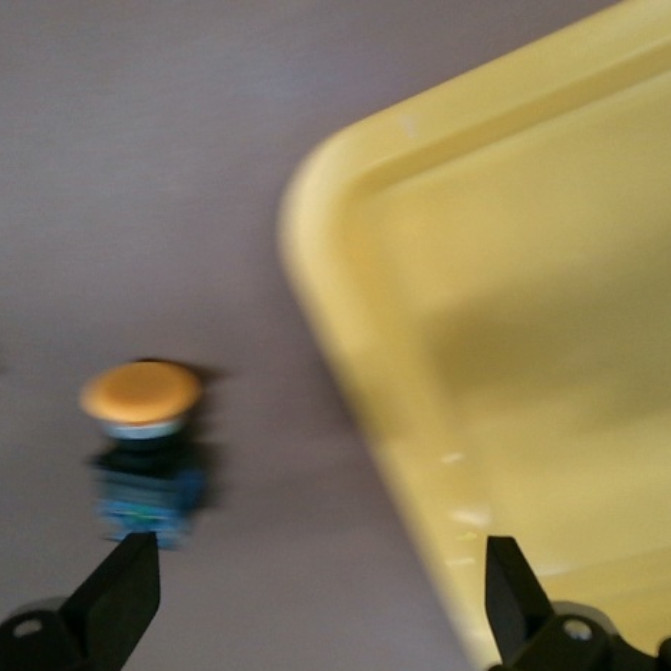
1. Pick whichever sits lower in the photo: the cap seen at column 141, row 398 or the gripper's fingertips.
the gripper's fingertips
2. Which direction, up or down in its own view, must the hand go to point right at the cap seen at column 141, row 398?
up
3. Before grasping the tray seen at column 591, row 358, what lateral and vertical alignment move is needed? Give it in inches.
right by 3.9 inches, then up by 1.9 inches
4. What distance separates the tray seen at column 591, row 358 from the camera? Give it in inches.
approx. 8.5 inches
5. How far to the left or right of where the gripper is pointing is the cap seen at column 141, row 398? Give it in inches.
left by 3.0 inches
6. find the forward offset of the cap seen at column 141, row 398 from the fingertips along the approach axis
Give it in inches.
approx. 2.3 inches
